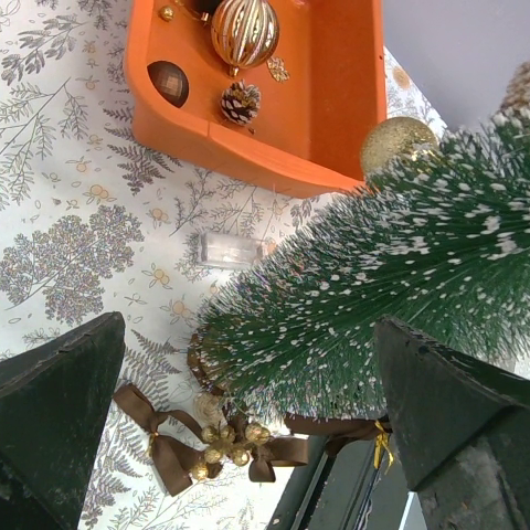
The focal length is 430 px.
If the camera turned away from the gold ball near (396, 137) by mistake, from which edge of the view would the gold ball leave, left or right?
a: right b: left
Answer:
a
If the pine cone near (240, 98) were exchanged with the tree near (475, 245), would the pine cone have to travel leftward in the camera's view?
a: no b: yes
Answer:
a
A point further along the ray from the pine cone past the tree lies on which side of the tree, left or right?
a: right b: left
Answer:
a
For a time-of-flight sensor at the lens, would the gold ball or the pine cone return its echo earlier? Pick the pine cone or the gold ball.
a: the pine cone b: the gold ball
Answer:
b
